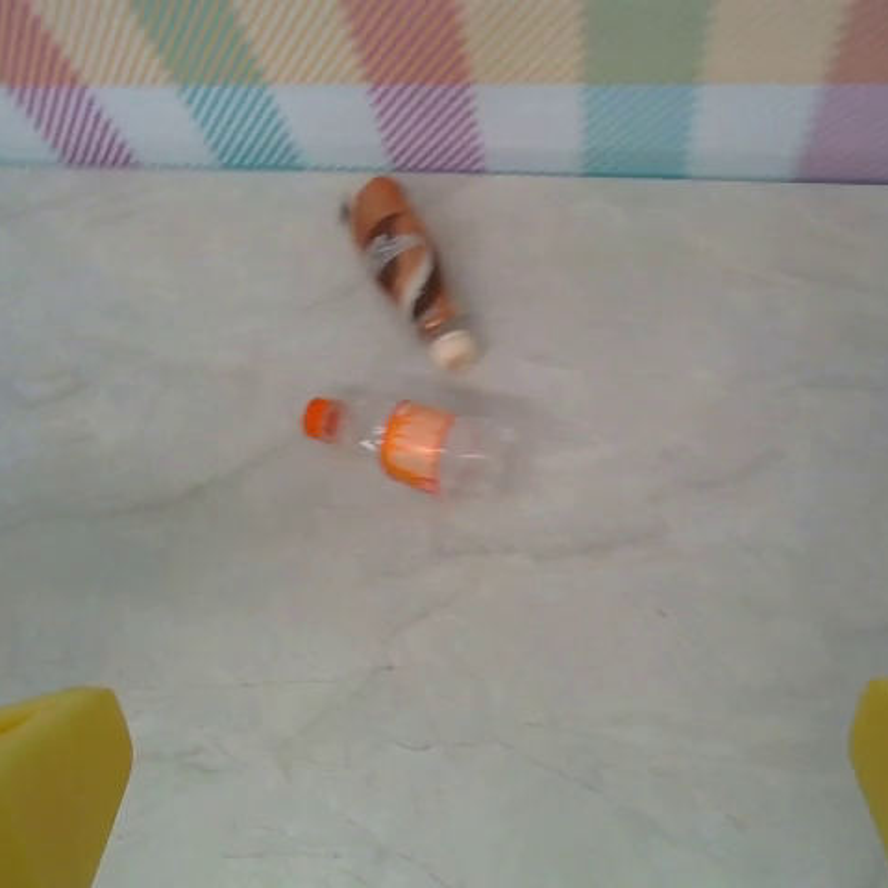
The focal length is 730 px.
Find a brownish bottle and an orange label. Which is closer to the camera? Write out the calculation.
Brownish bottle: pixel (383, 222), depth ≈ 54.2 cm
Orange label: pixel (417, 430), depth ≈ 46.8 cm
Compare the depths: 46.8 < 54.2
Closer: orange label
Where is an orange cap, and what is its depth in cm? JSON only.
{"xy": [322, 415], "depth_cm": 50.3}
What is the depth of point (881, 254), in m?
0.55
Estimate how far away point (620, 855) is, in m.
0.41
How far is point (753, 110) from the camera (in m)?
0.55
